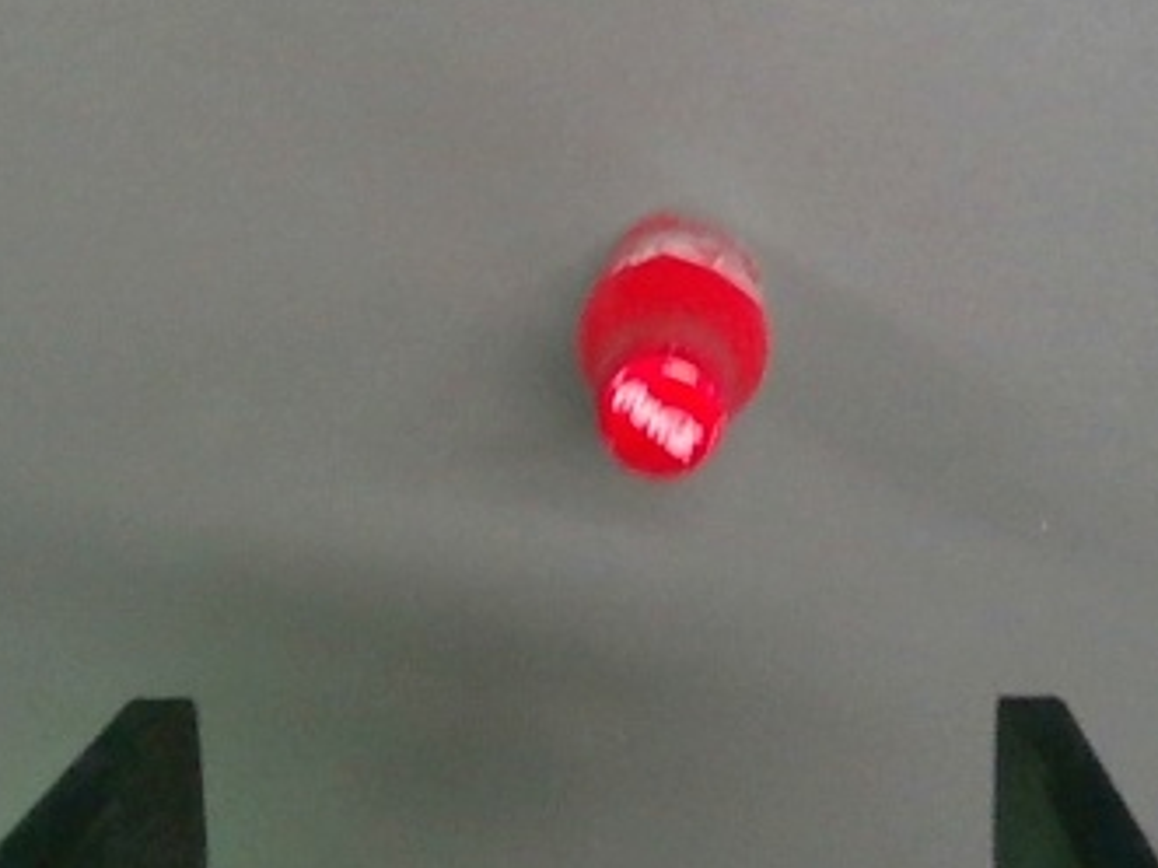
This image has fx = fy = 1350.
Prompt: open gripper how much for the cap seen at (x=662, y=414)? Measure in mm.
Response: Roughly 26 mm.

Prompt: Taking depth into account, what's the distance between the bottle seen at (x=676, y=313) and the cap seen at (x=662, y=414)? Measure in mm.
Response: Roughly 36 mm.

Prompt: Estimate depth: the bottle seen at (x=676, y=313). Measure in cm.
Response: Roughly 31.0 cm.

